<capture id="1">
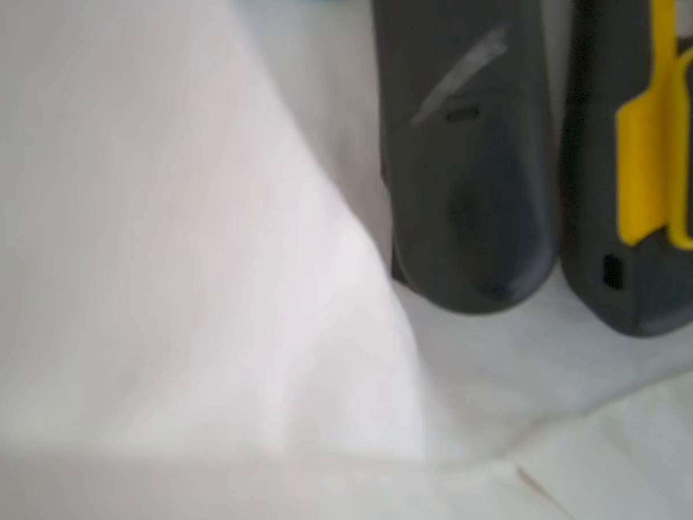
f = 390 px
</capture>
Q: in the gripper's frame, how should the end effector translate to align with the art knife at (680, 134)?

Right by 65 mm, up by 76 mm

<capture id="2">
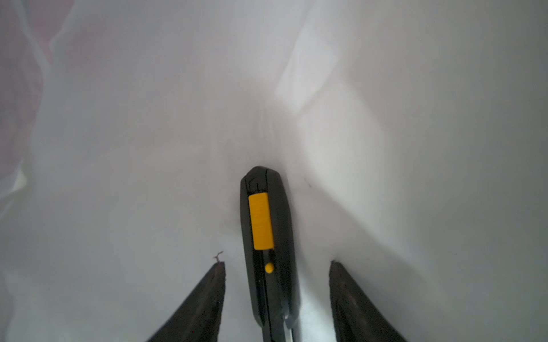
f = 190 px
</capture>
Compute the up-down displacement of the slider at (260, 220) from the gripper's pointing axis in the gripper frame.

Up by 10 mm

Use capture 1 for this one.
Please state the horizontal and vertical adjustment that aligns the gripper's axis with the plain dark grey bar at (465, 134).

Right by 28 mm, up by 74 mm

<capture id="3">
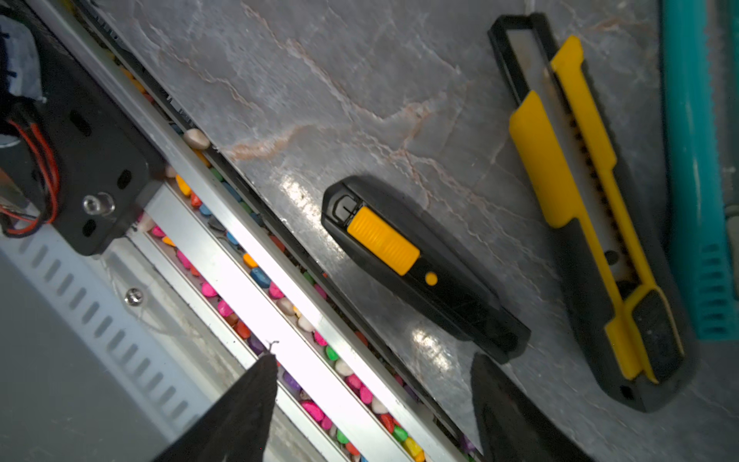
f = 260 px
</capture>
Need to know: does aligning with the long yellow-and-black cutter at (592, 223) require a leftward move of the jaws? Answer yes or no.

No

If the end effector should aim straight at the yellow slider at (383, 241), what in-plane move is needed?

Right by 5 mm, up by 33 mm

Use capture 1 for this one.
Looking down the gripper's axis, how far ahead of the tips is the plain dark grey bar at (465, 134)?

About 18 mm

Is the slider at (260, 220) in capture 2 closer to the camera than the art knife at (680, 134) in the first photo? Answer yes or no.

No

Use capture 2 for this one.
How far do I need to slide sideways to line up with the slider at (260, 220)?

Left by 9 mm

